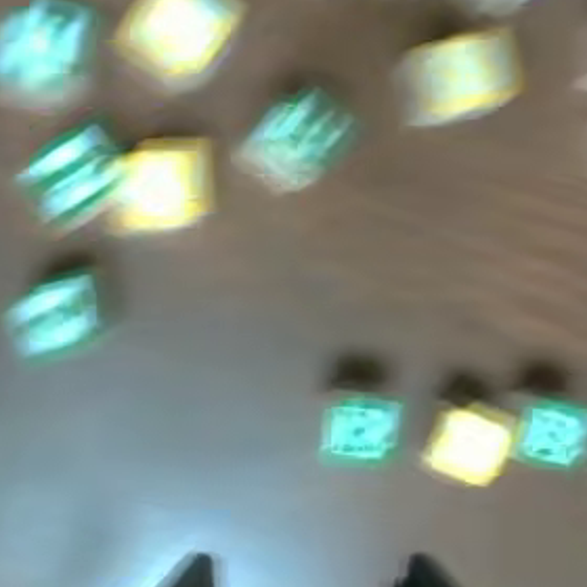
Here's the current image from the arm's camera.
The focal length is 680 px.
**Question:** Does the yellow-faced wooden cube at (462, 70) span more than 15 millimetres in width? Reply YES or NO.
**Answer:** YES.

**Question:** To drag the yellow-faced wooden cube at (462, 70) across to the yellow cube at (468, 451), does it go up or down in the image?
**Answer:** down

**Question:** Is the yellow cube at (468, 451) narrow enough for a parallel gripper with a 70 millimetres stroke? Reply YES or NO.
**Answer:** YES.

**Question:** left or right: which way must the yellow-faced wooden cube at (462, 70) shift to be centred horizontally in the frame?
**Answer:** left

